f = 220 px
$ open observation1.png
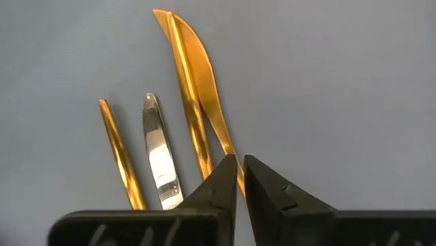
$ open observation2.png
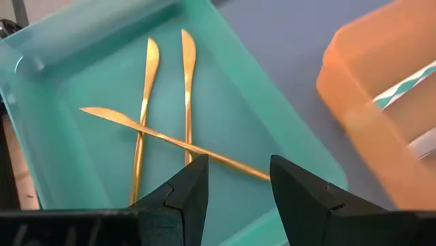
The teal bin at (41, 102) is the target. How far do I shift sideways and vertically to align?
Left by 7 in, then up by 0 in
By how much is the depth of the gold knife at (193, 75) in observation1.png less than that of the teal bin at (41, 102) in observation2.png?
4 in
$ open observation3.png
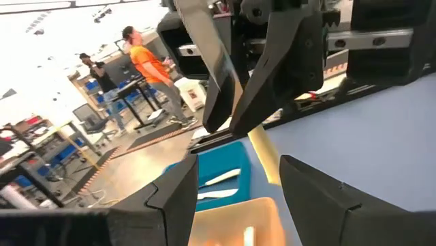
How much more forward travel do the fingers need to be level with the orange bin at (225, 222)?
Around 9 in
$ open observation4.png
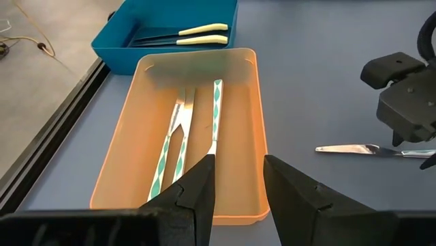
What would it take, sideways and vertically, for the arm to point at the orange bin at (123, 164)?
Left by 5 in, then down by 4 in
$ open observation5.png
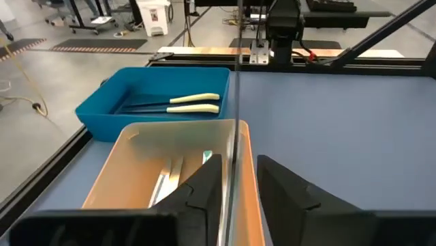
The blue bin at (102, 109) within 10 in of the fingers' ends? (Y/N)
N
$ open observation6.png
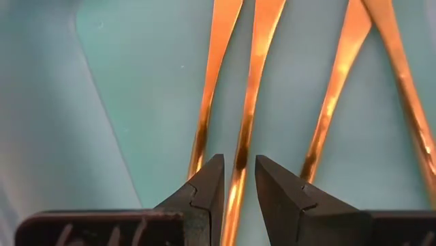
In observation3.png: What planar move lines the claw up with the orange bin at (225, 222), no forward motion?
Left by 0 in, then down by 10 in
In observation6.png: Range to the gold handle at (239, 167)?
Around 5 in
